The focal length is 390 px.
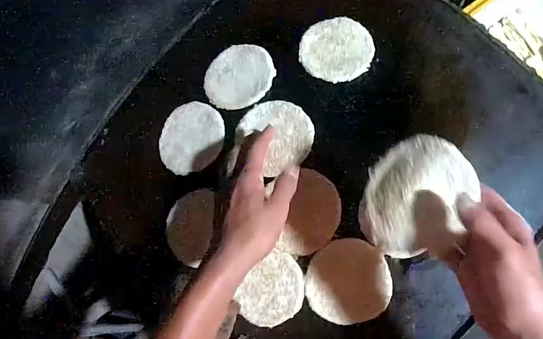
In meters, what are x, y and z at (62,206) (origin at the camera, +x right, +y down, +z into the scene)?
(-0.385, 0.048, 0.632)

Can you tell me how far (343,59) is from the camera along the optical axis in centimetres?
51.5

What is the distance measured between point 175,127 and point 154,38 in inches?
7.27

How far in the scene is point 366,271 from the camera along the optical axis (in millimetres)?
455

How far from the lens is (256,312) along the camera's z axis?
47.6 centimetres

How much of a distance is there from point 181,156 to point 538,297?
0.468 metres

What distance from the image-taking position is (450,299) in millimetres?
419

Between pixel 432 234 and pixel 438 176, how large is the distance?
0.161 meters

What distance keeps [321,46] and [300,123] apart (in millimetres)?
119

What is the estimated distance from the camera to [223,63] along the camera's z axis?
558mm

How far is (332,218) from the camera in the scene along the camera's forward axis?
47.6cm

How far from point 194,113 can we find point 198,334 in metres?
0.316

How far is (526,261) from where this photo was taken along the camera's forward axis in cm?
23.9

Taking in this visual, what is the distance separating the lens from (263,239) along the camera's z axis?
0.377 meters

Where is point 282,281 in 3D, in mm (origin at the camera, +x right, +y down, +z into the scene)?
(12, 140, 476)

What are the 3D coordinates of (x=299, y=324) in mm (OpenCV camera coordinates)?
(31, 193, 463)

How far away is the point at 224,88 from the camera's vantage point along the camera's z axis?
0.547m
